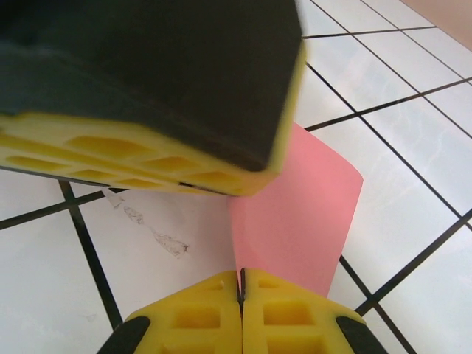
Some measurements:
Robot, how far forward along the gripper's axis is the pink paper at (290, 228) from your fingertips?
5 cm
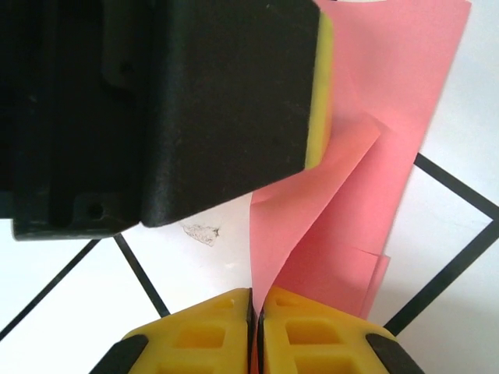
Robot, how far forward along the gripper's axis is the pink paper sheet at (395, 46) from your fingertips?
6 cm
